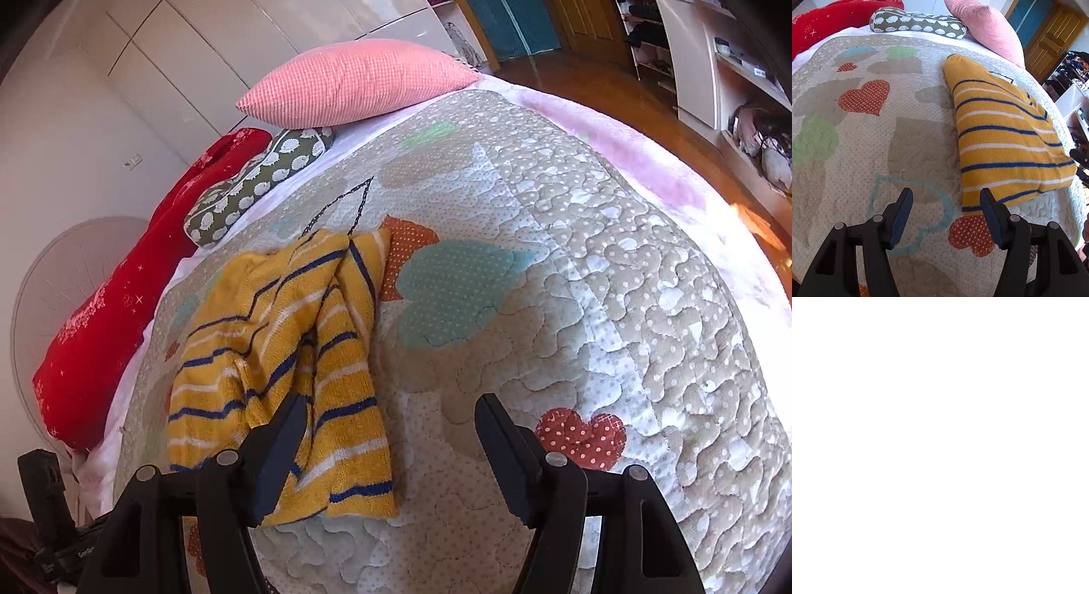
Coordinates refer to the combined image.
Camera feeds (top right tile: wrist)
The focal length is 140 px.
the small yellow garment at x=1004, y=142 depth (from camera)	144 mm
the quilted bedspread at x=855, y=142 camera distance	158 mm
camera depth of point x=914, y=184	151 mm
